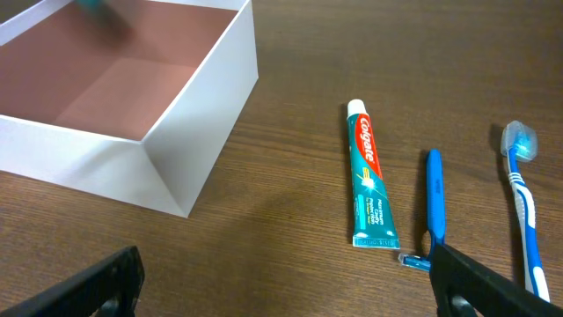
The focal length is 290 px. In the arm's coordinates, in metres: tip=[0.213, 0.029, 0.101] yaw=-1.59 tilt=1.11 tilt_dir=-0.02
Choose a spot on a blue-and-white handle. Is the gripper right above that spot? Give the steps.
Blue-and-white handle: pixel (537, 285)
Spot straight below the gripper: below the picture
Gap right in the picture: about 0.166 m
Gap up in the picture: about 0.019 m
Picture right, in the arm's axes = (cos(yaw), sin(yaw)) = (cos(-1.59), sin(-1.59)) = (-0.019, -1.000)
Picture up, in the arm's axes = (-sin(yaw), cos(yaw)) = (1.000, -0.019)
Move = gap right * picture right + gap up * picture up = 0.166 * (-0.019, -1.000) + 0.019 * (1.000, -0.019) = (0.016, -0.166) m
Target = tip + move = (0.213, 0.029) + (0.016, -0.166) = (0.229, -0.137) m
Length of the move = sqrt(0.016^2 + (-0.166)^2) = 0.167 m
Lined up (within 0.02 m)? 0.167 >= 0.02, so no
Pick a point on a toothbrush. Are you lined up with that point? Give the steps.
Toothbrush: pixel (519, 145)
Spot straight below the gripper: below the picture
Gap right in the picture: about 0.211 m
Gap up in the picture: about 0.134 m
Picture right, in the arm's axes = (cos(yaw), sin(yaw)) = (cos(-1.59), sin(-1.59)) = (-0.019, -1.000)
Picture up, in the arm's axes = (-sin(yaw), cos(yaw)) = (1.000, -0.019)
Move = gap right * picture right + gap up * picture up = 0.211 * (-0.019, -1.000) + 0.134 * (1.000, -0.019) = (0.130, -0.214) m
Target = tip + move = (0.213, 0.029) + (0.130, -0.214) = (0.343, -0.185) m
Length of the move = sqrt(0.130^2 + (-0.214)^2) = 0.250 m
Lined up (within 0.02 m)? 0.250 >= 0.02, so no
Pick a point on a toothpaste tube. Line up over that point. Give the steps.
Toothpaste tube: pixel (374, 228)
Spot straight below the gripper: below the picture
Gap right in the picture: about 0.069 m
Gap up in the picture: about 0.059 m
Picture right, in the arm's axes = (cos(yaw), sin(yaw)) = (cos(-1.59), sin(-1.59)) = (-0.019, -1.000)
Picture up, in the arm's axes = (-sin(yaw), cos(yaw)) = (1.000, -0.019)
Move = gap right * picture right + gap up * picture up = 0.069 * (-0.019, -1.000) + 0.059 * (1.000, -0.019) = (0.058, -0.070) m
Target = tip + move = (0.213, 0.029) + (0.058, -0.070) = (0.271, -0.041) m
Length of the move = sqrt(0.058^2 + (-0.070)^2) = 0.091 m
Lined up to begin with (within 0.02 m)? 0.091 >= 0.02, so no
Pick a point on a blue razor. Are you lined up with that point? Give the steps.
Blue razor: pixel (413, 261)
Spot straight below the gripper: below the picture
Gap right in the picture: about 0.091 m
Gap up in the picture: about 0.036 m
Picture right, in the arm's axes = (cos(yaw), sin(yaw)) = (cos(-1.59), sin(-1.59)) = (-0.019, -1.000)
Picture up, in the arm's axes = (-sin(yaw), cos(yaw)) = (1.000, -0.019)
Move = gap right * picture right + gap up * picture up = 0.091 * (-0.019, -1.000) + 0.036 * (1.000, -0.019) = (0.034, -0.092) m
Target = tip + move = (0.213, 0.029) + (0.034, -0.092) = (0.247, -0.063) m
Length of the move = sqrt(0.034^2 + (-0.092)^2) = 0.098 m
Lined up (within 0.02 m)? 0.098 >= 0.02, so no
